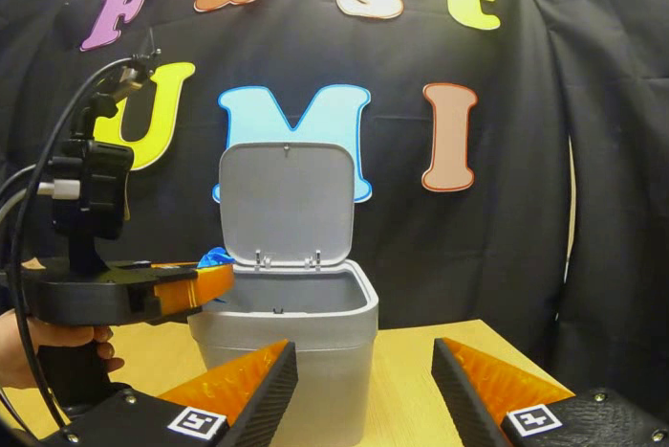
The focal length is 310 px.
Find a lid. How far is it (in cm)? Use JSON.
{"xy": [286, 178], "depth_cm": 40.7}
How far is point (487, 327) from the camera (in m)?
0.696
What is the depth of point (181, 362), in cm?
48.1
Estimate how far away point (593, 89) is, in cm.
56.0
